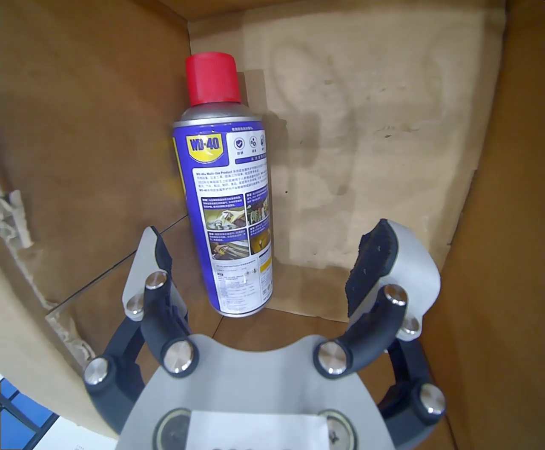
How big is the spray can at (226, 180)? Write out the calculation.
Real size ~ 19.2 cm
Edge pixels: (204, 53), (250, 315)
Size in pixels = sqrt((250 - 204)**2 + (315 - 53)**2) = 266 px
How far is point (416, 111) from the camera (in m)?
0.134
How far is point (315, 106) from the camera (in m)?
0.150
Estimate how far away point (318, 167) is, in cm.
16.8
